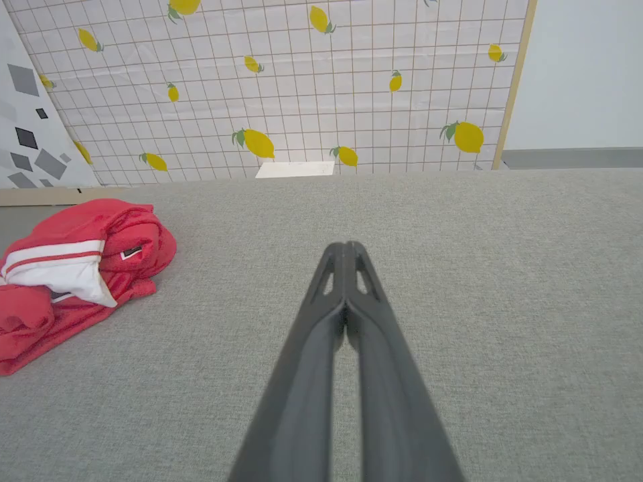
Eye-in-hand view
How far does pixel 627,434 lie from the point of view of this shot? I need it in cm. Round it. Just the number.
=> 17
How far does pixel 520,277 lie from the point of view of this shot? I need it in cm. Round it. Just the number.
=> 26
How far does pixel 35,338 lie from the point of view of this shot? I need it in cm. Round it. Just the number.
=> 25
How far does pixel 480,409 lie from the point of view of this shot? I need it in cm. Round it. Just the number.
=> 19
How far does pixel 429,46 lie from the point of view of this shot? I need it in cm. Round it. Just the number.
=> 73
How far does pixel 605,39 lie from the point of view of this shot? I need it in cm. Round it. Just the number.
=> 82
